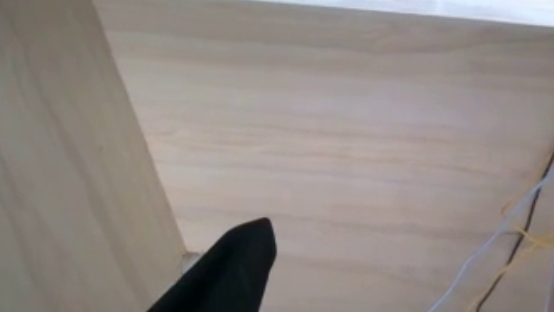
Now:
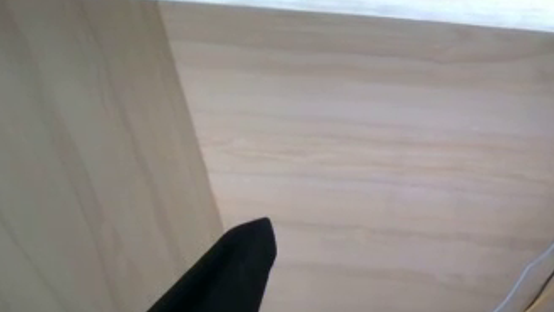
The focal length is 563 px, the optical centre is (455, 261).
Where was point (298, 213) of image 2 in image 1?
[247, 204]
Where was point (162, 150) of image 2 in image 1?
[97, 139]
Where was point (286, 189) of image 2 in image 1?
[232, 180]
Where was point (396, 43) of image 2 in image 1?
[327, 32]
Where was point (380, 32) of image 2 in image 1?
[312, 22]
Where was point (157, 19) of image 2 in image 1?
[89, 6]
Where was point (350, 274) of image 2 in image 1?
[303, 265]
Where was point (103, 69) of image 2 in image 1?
[22, 56]
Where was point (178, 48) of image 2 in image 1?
[112, 37]
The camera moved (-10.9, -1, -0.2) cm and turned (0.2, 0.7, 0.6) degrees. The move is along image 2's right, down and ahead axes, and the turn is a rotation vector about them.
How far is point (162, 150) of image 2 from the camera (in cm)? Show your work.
Same point in image 1: (97, 139)
Lens distortion: small
Without the rotation = (97, 139) rotated by (-0.2, -0.7, -0.6) degrees = (86, 144)
Parallax in x = 86 - 162 = -76 px
Pixels from centre = 86 - 455 = -369 px
Depth = (focal length * move right - pixels from centre * move ahead) / parallax = (563 * (-10.9) - (-369) * (-0.2)) / (-76) = (-6136.7 - 73.8) / (-76) = -6210.5 / (-76) = 81.7 cm
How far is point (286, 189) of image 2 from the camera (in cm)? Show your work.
Same point in image 1: (232, 180)
Lens distortion: small
Without the rotation = (232, 180) rotated by (-0.2, -0.7, -0.6) degrees = (223, 184)
Parallax in x = 223 - 286 = -63 px
Pixels from centre = 223 - 455 = -232 px
Depth = (focal length * move right - pixels from centre * move ahead) / parallax = (563 * (-10.9) - (-232) * (-0.2)) / (-63) = (-6136.7 - 46.4) / (-63) = -6183.1 / (-63) = 98.1 cm
